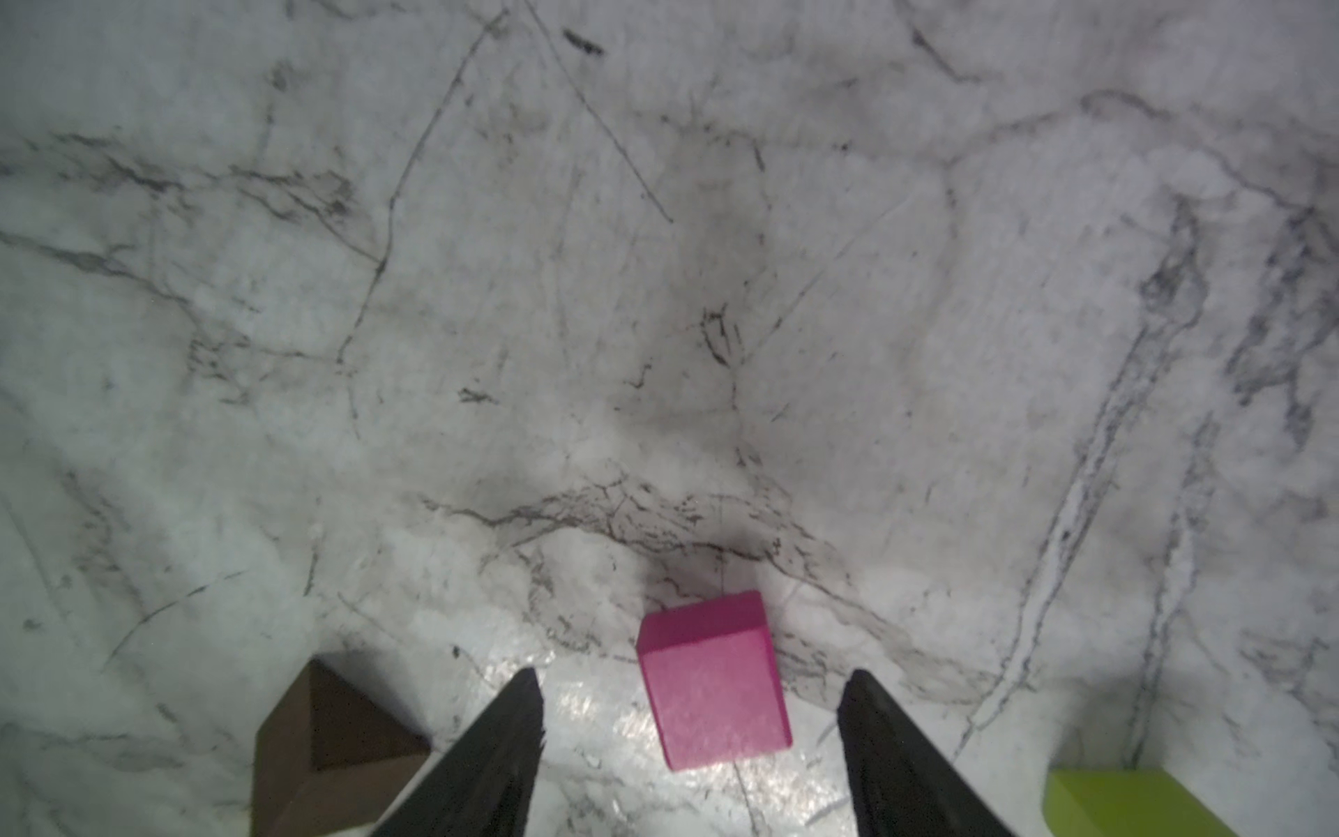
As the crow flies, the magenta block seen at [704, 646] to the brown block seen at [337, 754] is 9.0 centimeters.
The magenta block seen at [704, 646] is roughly 2.9 centimeters across.
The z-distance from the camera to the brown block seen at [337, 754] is 10.9 centimeters.
